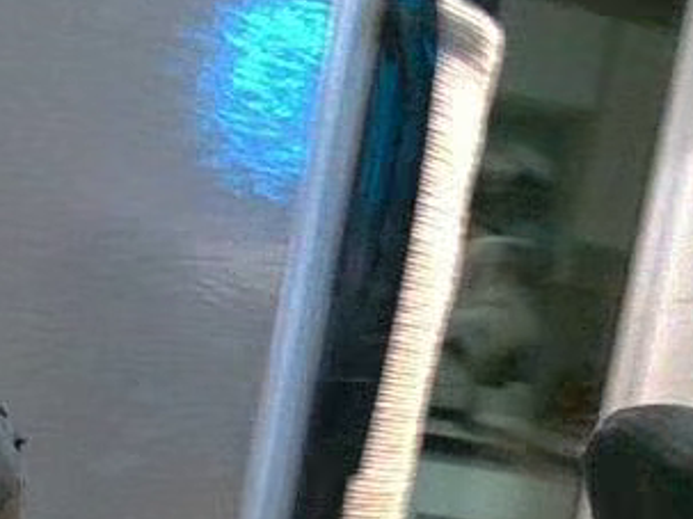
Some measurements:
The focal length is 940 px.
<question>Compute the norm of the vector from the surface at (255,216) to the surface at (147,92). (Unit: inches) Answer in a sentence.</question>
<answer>As the crow flies, the surface at (255,216) to the surface at (147,92) is 1.7 in.</answer>
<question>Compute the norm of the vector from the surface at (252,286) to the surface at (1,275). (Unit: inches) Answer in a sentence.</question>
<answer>As the crow flies, the surface at (252,286) to the surface at (1,275) is 2.6 in.</answer>
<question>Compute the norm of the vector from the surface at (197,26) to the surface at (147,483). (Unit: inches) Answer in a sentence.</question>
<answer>As the crow flies, the surface at (197,26) to the surface at (147,483) is 4.7 in.</answer>
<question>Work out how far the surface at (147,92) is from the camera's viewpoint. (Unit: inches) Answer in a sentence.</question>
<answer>The estimated depth of the surface at (147,92) from the camera is 9.5 in.</answer>
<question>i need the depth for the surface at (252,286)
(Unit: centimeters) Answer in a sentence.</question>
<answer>Seen from the camera, the surface at (252,286) lies at a depth of 24.8 cm.</answer>
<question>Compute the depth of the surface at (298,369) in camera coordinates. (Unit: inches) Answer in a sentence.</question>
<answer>The depth of the surface at (298,369) is 10.0 in.</answer>
